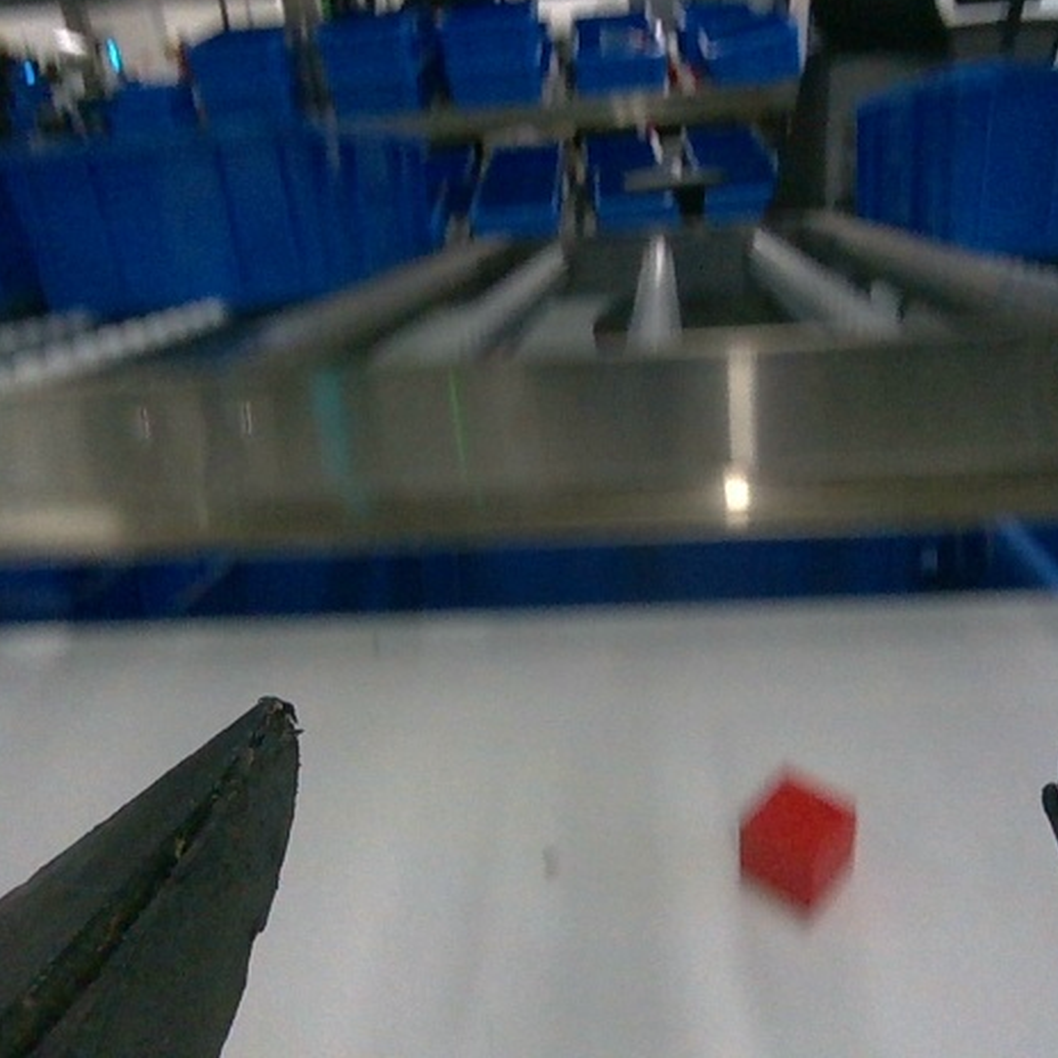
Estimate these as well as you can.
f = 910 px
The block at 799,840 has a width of 4.9 cm.
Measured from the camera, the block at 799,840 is 35.2 cm away.
